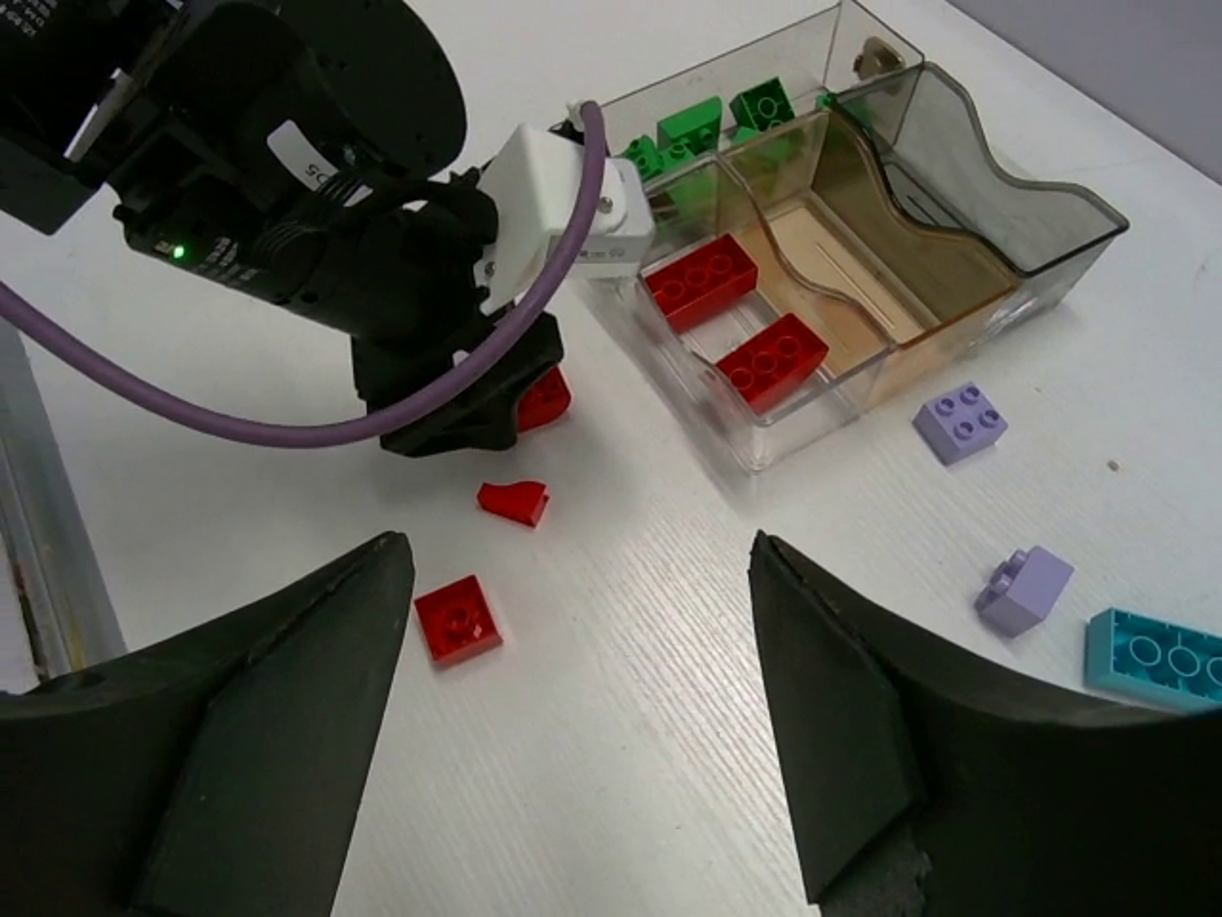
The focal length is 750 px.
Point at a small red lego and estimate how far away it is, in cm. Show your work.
Pixel: (455, 616)
Edges: (443, 588), (470, 657)
Size in the image = sqrt((470 - 443)^2 + (657 - 588)^2) = 74 px
True size ≈ 3.5 cm
Distance from the camera = focal length * true size / size in the image = 750 * 3.5 / 74 = 35.5 cm
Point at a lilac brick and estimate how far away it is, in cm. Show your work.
Pixel: (1024, 587)
Edges: (997, 630), (1048, 552)
Size in the image = sqrt((1048 - 997)^2 + (630 - 552)^2) = 93 px
True size ≈ 4.5 cm
Distance from the camera = focal length * true size / size in the image = 750 * 4.5 / 93 = 36.3 cm
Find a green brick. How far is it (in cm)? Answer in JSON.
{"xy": [694, 125], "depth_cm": 47.9}
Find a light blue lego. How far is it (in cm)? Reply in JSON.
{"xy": [1152, 660], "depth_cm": 33.2}
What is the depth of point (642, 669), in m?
0.358
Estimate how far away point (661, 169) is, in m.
0.448
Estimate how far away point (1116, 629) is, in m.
0.339
